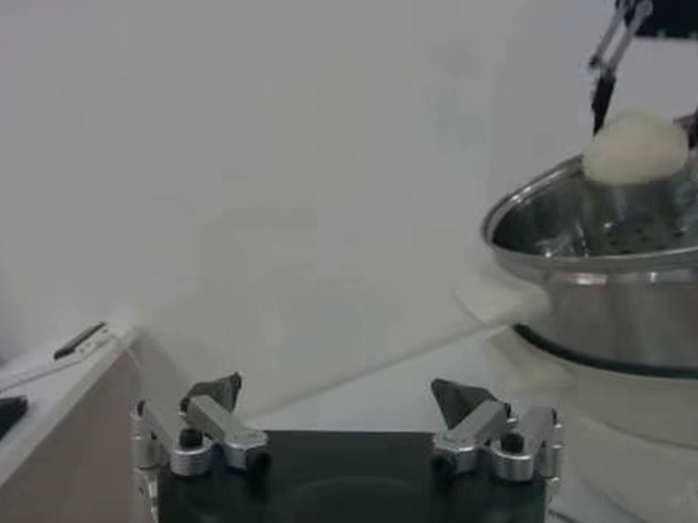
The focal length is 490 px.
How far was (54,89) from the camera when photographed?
2.021ft

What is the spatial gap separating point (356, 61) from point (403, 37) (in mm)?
63

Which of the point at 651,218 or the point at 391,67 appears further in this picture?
the point at 391,67

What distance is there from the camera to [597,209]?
0.465 m

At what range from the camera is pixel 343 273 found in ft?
2.234

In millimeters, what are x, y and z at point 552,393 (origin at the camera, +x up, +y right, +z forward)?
(-93, 142, 349)

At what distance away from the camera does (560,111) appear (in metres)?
0.619

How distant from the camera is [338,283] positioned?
685mm

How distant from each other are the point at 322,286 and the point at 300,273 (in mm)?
37

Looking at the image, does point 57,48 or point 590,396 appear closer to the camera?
point 590,396

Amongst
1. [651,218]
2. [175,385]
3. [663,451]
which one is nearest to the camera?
[663,451]

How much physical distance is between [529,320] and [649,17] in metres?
0.234

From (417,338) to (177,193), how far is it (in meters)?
0.392

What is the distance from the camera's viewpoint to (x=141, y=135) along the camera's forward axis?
0.632 meters

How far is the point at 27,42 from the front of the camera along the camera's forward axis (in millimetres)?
600

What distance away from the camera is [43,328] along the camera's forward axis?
0.702 metres

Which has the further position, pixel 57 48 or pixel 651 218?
pixel 57 48

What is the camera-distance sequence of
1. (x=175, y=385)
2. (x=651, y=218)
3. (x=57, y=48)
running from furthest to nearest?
(x=175, y=385), (x=57, y=48), (x=651, y=218)

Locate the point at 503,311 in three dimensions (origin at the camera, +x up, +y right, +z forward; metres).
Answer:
(-0.033, 0.100, 0.324)

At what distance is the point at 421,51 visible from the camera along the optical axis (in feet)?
1.973

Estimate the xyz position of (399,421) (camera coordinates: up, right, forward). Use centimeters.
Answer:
(-19.1, 5.9, 58.4)

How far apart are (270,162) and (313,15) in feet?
0.608

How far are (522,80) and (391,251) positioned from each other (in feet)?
0.870
